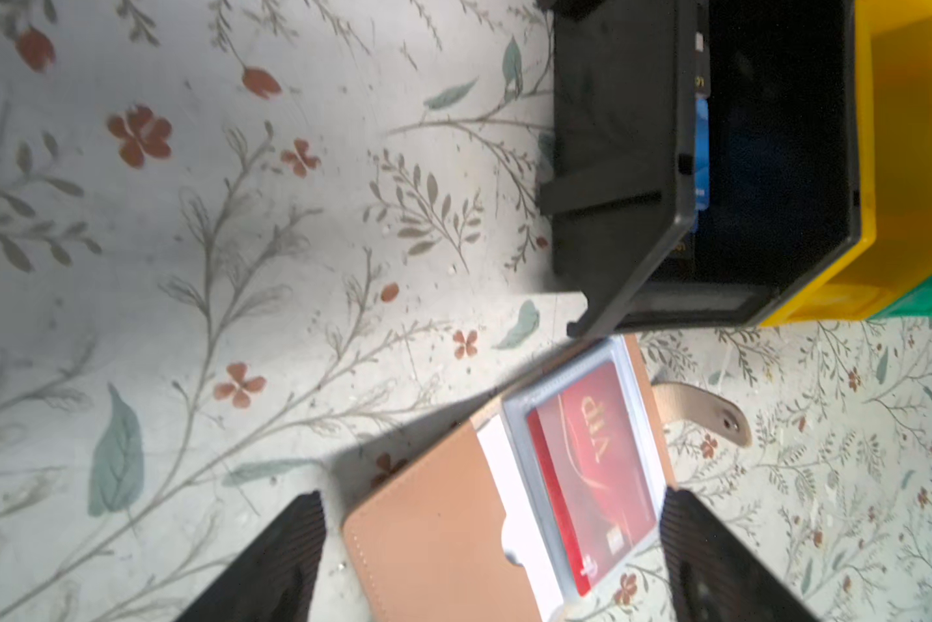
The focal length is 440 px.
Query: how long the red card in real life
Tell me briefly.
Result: Around 8.4 cm, longest side.
